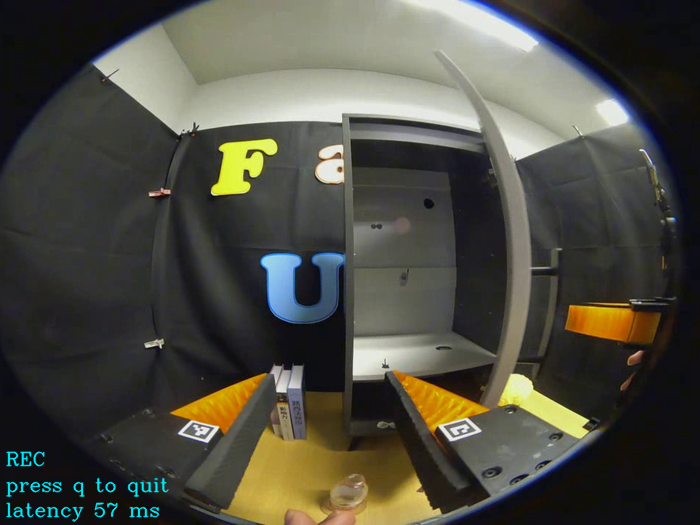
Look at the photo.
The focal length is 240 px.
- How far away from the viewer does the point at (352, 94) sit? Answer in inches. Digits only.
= 38.7
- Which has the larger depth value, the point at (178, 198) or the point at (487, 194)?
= point at (178, 198)
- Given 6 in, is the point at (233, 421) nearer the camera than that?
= Yes.
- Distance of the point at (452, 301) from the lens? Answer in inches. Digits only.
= 28.7
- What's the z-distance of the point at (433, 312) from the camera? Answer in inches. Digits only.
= 28.5
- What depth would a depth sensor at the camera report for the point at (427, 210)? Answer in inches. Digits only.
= 28.7
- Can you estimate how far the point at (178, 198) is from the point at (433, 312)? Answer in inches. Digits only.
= 45.2
